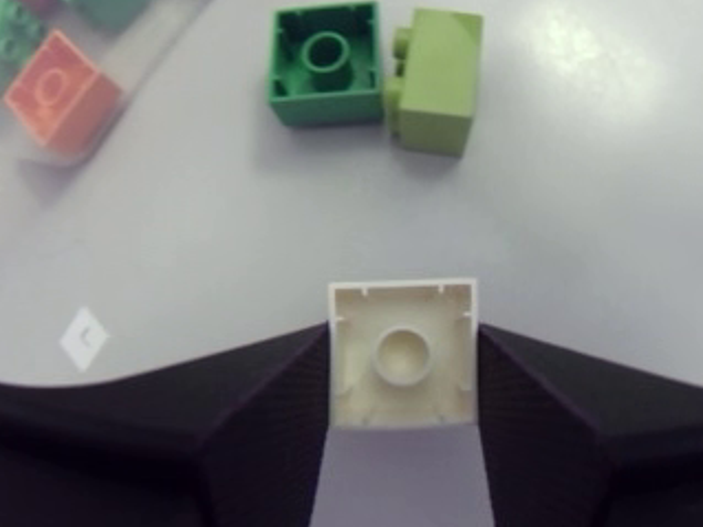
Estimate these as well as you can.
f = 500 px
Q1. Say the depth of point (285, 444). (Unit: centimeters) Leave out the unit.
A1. 7.2

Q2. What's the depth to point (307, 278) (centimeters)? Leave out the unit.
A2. 14.8

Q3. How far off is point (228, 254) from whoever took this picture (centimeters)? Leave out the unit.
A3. 15.2

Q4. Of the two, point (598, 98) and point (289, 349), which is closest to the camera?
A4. point (289, 349)

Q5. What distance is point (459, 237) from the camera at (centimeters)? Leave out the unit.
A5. 14.3

